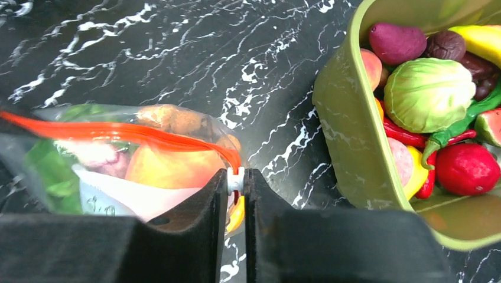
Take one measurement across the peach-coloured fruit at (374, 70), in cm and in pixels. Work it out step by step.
Real size: about 4.8 cm
Opposite edges: (368, 50), (378, 84)
Size in the image = sqrt((378 - 368)^2 + (84 - 50)^2) = 35 px
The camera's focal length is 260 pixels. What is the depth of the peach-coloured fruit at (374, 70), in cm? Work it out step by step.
Depth = focal length * real size / size in the image = 260 * 4.8 / 35 = 35.7 cm
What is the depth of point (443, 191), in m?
0.383
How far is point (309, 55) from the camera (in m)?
0.429
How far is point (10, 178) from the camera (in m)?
0.341
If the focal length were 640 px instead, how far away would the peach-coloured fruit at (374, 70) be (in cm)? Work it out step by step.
Depth = focal length * real size / size in the image = 640 * 4.8 / 35 = 87.8 cm
